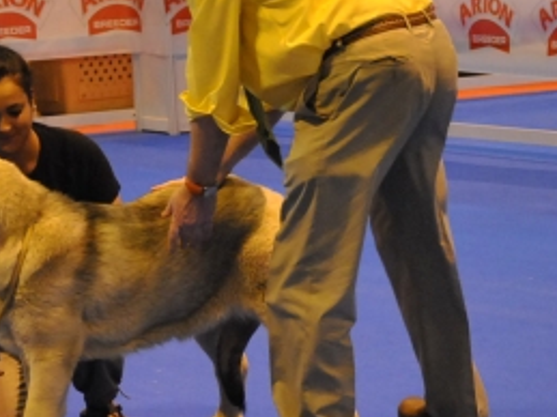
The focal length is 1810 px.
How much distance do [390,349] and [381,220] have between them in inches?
60.0

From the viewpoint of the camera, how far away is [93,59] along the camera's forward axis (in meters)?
12.0

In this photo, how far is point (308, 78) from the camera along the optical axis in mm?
4578

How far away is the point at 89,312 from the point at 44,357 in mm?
172

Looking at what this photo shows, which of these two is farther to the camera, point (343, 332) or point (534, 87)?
point (534, 87)

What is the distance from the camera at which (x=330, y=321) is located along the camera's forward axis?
456cm

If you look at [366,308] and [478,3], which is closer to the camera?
[366,308]

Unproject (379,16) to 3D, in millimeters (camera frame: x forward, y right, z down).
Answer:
(4535, 253, -481)

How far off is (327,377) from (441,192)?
657mm

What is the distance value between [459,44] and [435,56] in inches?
239

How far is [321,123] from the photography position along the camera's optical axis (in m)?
4.57

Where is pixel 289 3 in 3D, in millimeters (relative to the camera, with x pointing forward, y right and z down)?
(4503, 27, -511)

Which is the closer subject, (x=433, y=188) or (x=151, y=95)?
(x=433, y=188)

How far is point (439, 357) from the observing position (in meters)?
4.96

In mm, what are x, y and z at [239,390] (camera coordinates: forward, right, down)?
(5265, -112, 527)

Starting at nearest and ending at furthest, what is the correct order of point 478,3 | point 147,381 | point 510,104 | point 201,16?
1. point 201,16
2. point 147,381
3. point 478,3
4. point 510,104

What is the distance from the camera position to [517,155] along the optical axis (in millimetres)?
10427

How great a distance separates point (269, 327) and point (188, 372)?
5.20ft

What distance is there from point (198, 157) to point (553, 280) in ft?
10.2

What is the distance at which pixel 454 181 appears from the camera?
9.75 m

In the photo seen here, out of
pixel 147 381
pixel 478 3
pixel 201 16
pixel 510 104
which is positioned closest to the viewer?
pixel 201 16

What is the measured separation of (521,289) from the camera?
7207mm

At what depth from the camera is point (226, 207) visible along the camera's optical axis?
4.89m
